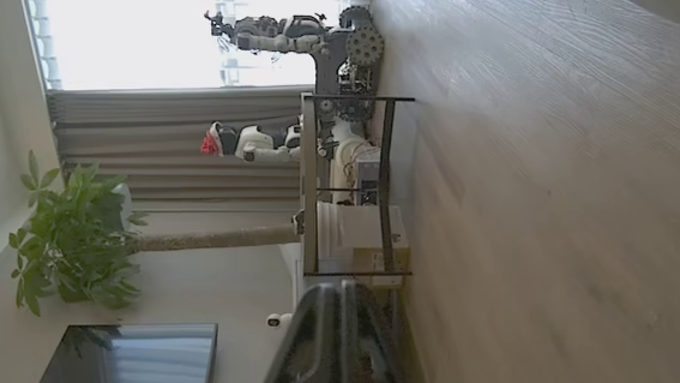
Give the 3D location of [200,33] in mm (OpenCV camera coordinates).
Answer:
(-1137, -1290, 4971)

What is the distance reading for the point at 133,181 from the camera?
5054 mm

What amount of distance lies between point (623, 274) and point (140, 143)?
15.055ft

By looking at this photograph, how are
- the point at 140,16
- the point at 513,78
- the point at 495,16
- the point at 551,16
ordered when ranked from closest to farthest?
the point at 551,16
the point at 513,78
the point at 495,16
the point at 140,16

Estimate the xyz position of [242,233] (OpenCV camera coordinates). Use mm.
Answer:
(-652, 284, 3964)

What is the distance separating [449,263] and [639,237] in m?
1.168

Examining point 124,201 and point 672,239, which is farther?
point 124,201

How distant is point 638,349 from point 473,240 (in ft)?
2.899

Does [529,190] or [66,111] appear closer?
[529,190]

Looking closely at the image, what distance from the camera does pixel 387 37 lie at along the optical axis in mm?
3537

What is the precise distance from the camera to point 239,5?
4885 mm

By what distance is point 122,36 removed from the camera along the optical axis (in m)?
4.971

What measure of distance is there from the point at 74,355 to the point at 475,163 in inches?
108.58

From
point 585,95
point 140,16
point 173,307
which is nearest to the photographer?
point 585,95

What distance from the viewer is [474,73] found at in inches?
70.66

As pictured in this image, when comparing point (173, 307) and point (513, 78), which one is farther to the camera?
point (173, 307)

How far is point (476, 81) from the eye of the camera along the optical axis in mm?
1766

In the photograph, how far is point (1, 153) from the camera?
478.9 centimetres

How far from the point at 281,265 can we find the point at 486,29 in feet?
9.495

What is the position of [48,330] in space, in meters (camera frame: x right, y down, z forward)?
(-1.863, 0.887, 3.670)

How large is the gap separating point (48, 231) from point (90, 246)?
29.8 centimetres

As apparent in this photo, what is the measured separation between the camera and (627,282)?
901 mm

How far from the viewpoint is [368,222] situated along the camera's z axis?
9.497 ft
